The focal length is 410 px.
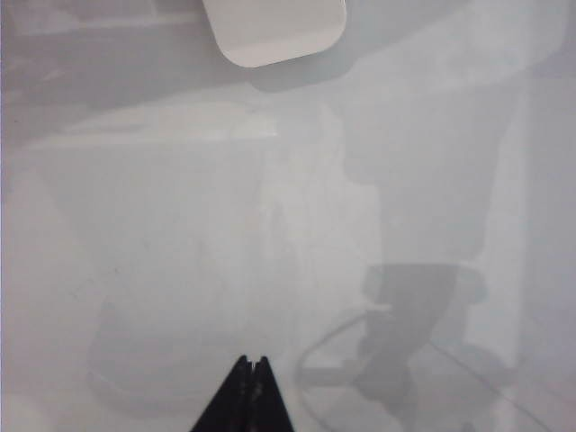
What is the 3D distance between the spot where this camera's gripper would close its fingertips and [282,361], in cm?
16.0

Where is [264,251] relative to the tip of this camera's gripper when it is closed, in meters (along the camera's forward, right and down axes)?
(0.143, -0.008, -0.016)

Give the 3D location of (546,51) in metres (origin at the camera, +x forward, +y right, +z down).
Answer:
(0.210, 0.130, -0.083)

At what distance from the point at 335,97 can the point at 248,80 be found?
47mm

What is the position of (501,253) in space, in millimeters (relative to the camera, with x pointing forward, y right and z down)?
(232, 118, 22)

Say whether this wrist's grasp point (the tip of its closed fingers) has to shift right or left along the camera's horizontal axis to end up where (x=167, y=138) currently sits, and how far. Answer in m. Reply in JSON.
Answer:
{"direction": "left", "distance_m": 0.060}

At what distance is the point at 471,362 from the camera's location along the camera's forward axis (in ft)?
0.79

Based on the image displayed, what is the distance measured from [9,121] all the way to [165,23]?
0.333ft

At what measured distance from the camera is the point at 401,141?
0.738 ft

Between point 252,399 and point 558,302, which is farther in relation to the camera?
point 558,302

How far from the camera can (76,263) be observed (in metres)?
0.24

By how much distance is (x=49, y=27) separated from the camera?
0.20 m

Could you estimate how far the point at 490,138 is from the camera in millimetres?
222

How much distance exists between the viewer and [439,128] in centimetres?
22.2

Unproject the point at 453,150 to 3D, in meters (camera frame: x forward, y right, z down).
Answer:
(0.225, 0.087, -0.035)

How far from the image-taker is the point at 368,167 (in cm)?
22.8

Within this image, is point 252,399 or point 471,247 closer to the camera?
point 252,399

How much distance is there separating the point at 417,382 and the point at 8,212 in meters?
0.26

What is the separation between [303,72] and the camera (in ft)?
0.71

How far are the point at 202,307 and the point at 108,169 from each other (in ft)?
0.32

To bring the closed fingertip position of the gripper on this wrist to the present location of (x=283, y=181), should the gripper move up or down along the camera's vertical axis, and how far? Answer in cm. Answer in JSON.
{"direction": "up", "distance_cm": 5.6}

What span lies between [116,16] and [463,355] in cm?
26.0

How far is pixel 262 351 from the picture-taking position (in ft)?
0.83

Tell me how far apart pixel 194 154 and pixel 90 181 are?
6.1cm
